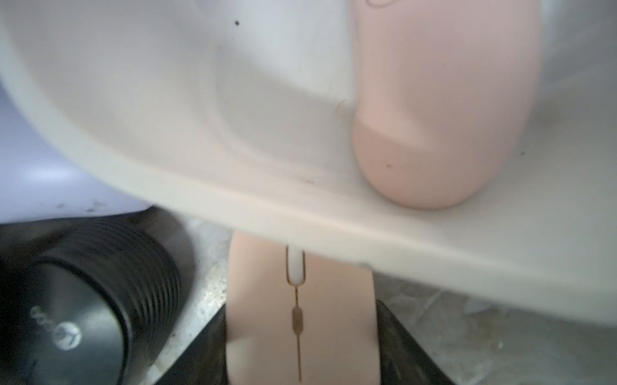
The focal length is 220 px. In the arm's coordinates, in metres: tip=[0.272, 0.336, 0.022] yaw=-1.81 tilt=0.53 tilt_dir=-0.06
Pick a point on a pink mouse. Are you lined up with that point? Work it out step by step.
Pink mouse: at (301, 316)
Where the gripper would land: (304, 314)
Gap right in the picture ~ 0.001 m
Gap up in the picture ~ 0.008 m
Picture right, in the arm's axes = (cos(yaw), sin(yaw)) = (cos(-1.81), sin(-1.81)) = (-0.237, -0.972)
Picture up, in the arm's axes = (-sin(yaw), cos(yaw)) = (0.972, -0.237)
Move = gap right * picture right + gap up * picture up = 0.001 * (-0.237, -0.972) + 0.008 * (0.972, -0.237) = (0.008, -0.003) m
Goal = tip + move = (0.272, 0.336) + (0.008, -0.003) = (0.280, 0.333) m
Distance to move = sqrt(0.008**2 + (-0.003)**2) = 0.009 m
Lined up (within 0.02 m)? 0.009 < 0.02, so yes
